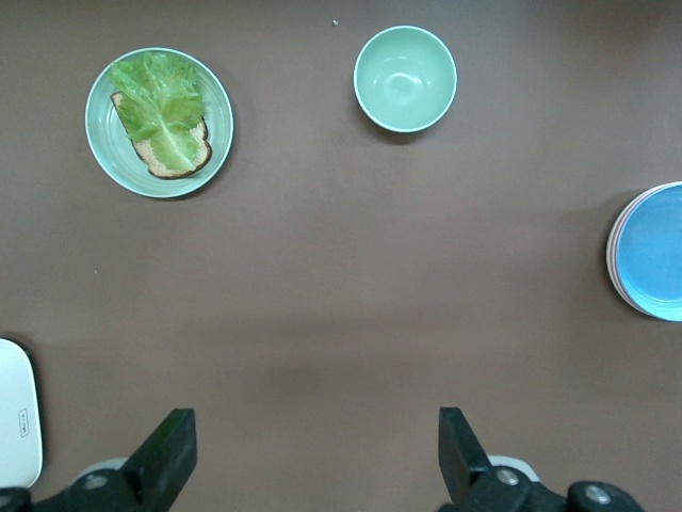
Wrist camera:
<question>Between the point at (603, 144) and the point at (407, 40), how far is it in inches? Format: JSON</question>
<answer>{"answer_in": 12.8}</answer>
<question>Along the viewing direction, how far away is the point at (407, 40) in inches? Format: JSON</question>
<answer>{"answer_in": 21.4}</answer>
<question>Distance of the point at (390, 388) from the lens in inches? Format: JSON</question>
<answer>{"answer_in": 24.5}</answer>
<question>Camera-to-point at (434, 419) range in inches? Format: JSON</question>
<answer>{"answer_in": 24.8}</answer>
<question>Estimate the distance from the camera to the point at (595, 146). Measure in inches. Format: JSON</question>
<answer>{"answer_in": 23.5}</answer>
<question>From the camera, how far is the point at (603, 144) in inches? Format: JSON</question>
<answer>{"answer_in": 23.5}</answer>
